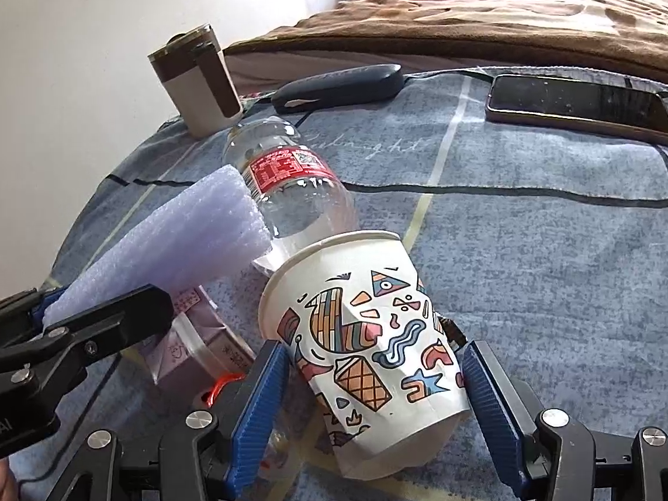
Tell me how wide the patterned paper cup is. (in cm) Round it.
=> about 5 cm
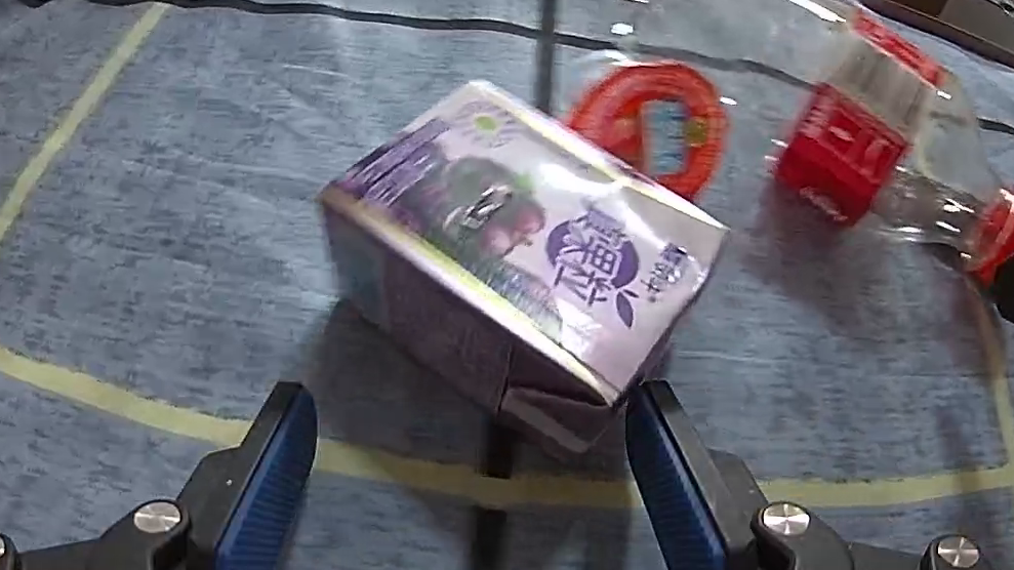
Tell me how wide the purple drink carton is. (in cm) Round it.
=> about 7 cm
